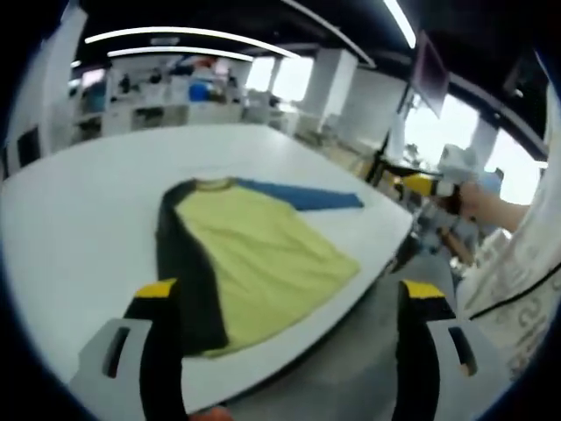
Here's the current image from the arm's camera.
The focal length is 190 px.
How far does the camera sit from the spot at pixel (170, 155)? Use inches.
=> 23.3 in
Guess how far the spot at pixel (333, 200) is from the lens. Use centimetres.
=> 61.5 cm
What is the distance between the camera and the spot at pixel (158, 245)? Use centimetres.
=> 27.8 cm
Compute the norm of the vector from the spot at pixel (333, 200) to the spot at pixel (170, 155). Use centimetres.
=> 62.6 cm
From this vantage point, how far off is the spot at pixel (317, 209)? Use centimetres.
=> 54.8 cm
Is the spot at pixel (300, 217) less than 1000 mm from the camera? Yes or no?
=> Yes
